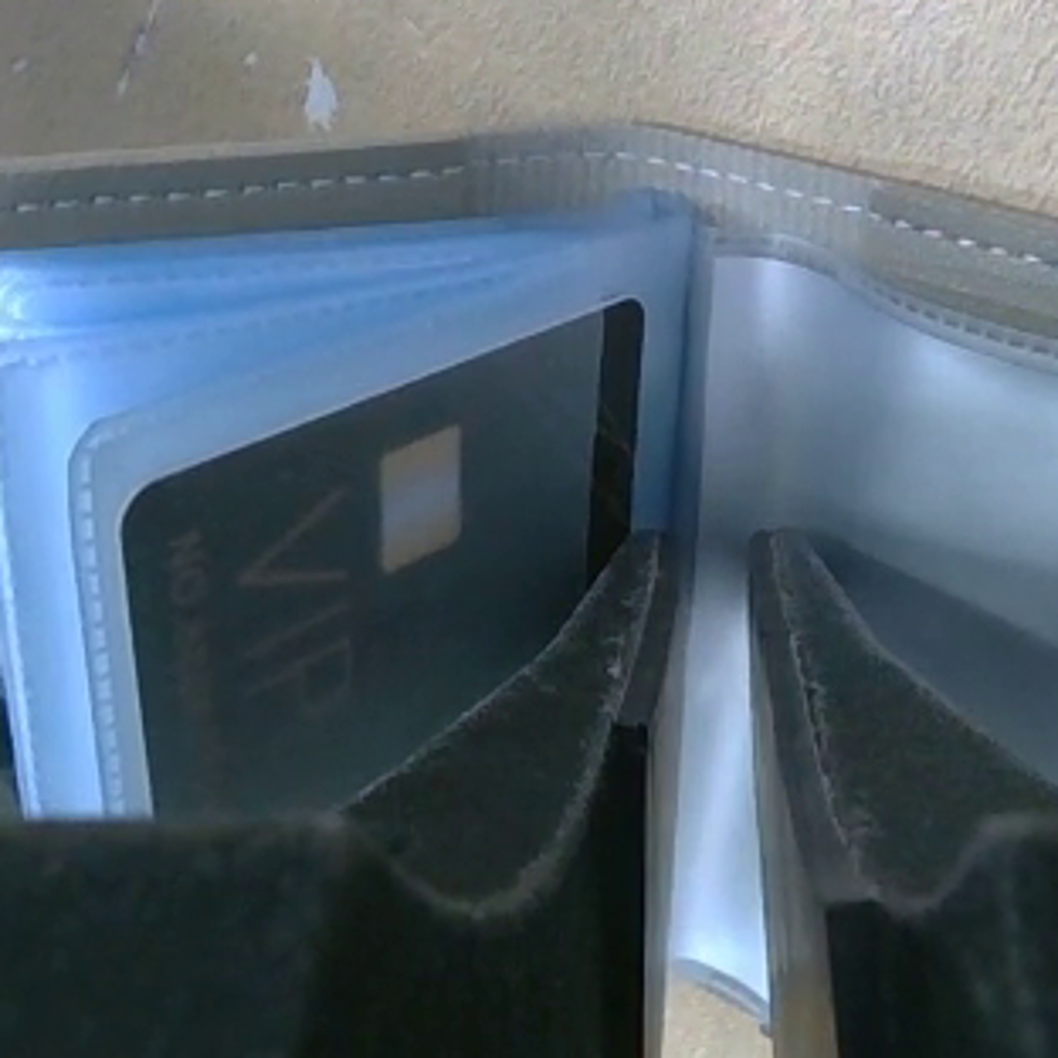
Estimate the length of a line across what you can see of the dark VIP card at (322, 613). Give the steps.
True size ~ 5.0 cm
Opposite edges: (136, 686), (629, 493)
Apparent size = sqrt((629 - 136)**2 + (686 - 493)**2) = 529 px
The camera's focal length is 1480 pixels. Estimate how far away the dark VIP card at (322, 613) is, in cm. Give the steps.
Distance from the camera = focal length * true size / apparent size = 1480 * 5.0 / 529 = 14.0 cm
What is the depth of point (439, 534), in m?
0.14
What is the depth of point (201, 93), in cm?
17.5
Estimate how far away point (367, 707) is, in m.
0.14
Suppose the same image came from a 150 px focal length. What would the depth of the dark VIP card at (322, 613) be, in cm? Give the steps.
Distance from the camera = focal length * true size / apparent size = 150 * 5.0 / 529 = 1.4 cm
